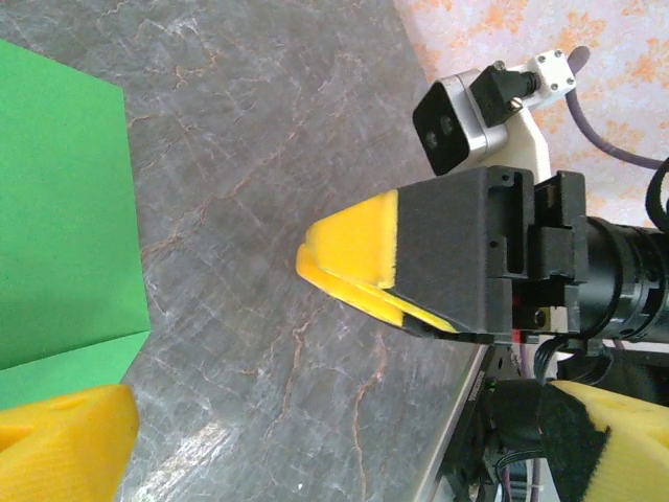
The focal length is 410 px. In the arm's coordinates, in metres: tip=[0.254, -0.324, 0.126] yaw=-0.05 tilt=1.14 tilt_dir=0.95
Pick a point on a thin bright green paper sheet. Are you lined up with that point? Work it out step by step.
Thin bright green paper sheet: pixel (75, 326)
Where the gripper would land if lowered vertically: (119, 417)
Gap right in the picture ≈ -0.027 m
Gap up in the picture ≈ 0.031 m
Picture right, in the arm's axes = (cos(yaw), sin(yaw)) = (cos(-0.05), sin(-0.05)) = (0.999, -0.050)
Picture up, in the arm's axes = (-sin(yaw), cos(yaw)) = (0.050, 0.999)
Move = gap right × picture right + gap up × picture up = -0.027 × (0.999, -0.050) + 0.031 × (0.050, 0.999) = (-0.025, 0.032) m
Target = tip + move = (0.254, -0.324) + (-0.025, 0.032) = (0.229, -0.292) m
Length of the move = √((-0.025)² + 0.032²) = 0.041 m
Lined up (within 0.02 m)? 0.041 ≥ 0.02, so no
